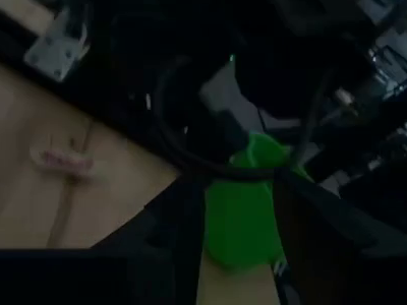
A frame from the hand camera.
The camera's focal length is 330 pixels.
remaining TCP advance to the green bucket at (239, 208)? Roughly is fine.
23 centimeters.

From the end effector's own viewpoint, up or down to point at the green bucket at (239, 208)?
Down.

